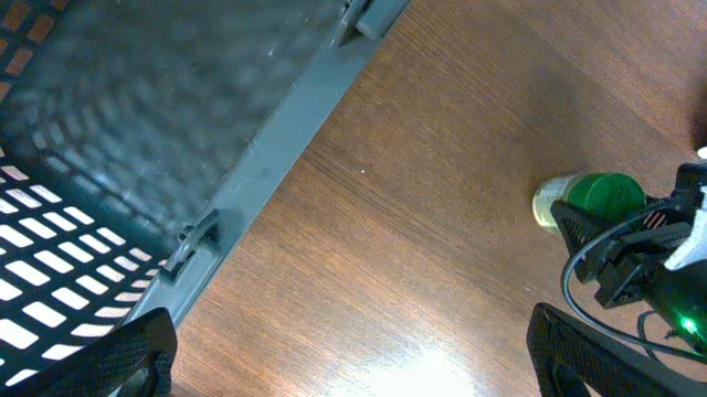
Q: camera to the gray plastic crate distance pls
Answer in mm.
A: roughly 358 mm
